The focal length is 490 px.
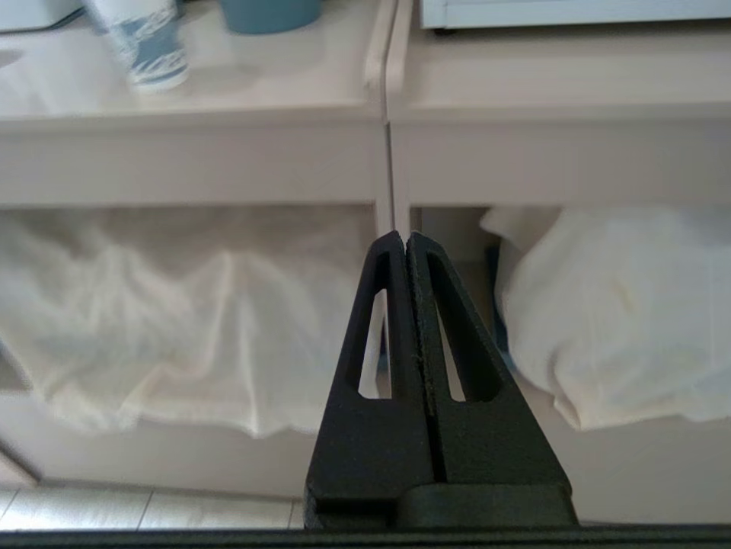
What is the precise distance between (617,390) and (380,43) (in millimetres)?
582

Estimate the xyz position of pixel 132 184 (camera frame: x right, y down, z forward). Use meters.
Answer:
(-0.234, -0.090, 0.494)

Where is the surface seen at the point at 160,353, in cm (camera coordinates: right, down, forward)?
(-34.2, 13.1, 82.0)

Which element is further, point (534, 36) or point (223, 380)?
point (223, 380)

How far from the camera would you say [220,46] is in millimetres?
538

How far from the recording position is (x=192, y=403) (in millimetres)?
793

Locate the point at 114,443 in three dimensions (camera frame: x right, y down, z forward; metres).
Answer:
(-0.476, 0.319, 0.930)

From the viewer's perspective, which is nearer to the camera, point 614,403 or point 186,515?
point 614,403

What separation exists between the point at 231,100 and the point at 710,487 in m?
0.941

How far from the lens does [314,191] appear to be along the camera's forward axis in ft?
1.580

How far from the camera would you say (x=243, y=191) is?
48.9 centimetres

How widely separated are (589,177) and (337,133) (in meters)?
0.224

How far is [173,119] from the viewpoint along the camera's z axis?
0.432 meters

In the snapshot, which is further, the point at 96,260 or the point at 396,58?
the point at 96,260

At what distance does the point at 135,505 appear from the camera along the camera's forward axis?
3.541 feet

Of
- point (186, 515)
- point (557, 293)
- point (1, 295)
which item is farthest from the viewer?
point (186, 515)

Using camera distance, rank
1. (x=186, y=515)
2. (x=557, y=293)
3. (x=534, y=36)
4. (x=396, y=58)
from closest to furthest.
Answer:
(x=396, y=58), (x=534, y=36), (x=557, y=293), (x=186, y=515)

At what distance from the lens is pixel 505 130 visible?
40.9 centimetres

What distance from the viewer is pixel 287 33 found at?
554 mm

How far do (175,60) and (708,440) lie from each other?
0.849 metres

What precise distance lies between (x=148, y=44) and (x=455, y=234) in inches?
24.80

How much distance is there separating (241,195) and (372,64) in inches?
7.29

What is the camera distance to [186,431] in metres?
0.863
